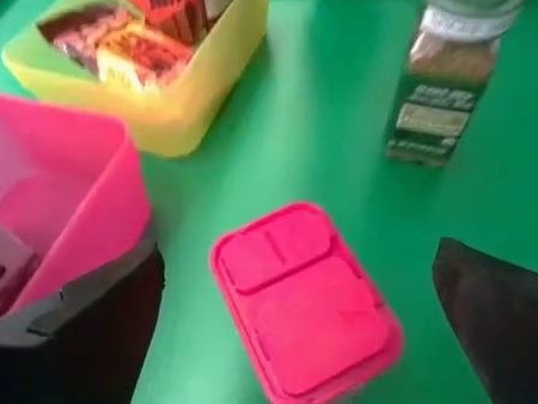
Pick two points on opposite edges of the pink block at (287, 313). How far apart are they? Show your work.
Physical span ≈ 4.7 cm
Edges: (240, 335), (369, 276)
Span in pixels = sqrt((369 - 240)^2 + (335 - 276)^2) = 142 px
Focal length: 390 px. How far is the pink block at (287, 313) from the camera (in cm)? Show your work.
Distance from the camera = focal length * physical span / span in pixels = 390 * 4.7 / 142 = 12.9 cm
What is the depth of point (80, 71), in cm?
27.1
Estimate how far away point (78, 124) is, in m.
0.216
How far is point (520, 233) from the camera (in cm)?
23.0
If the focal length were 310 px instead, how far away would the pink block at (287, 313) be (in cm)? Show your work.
Distance from the camera = focal length * physical span / span in pixels = 310 * 4.7 / 142 = 10.3 cm
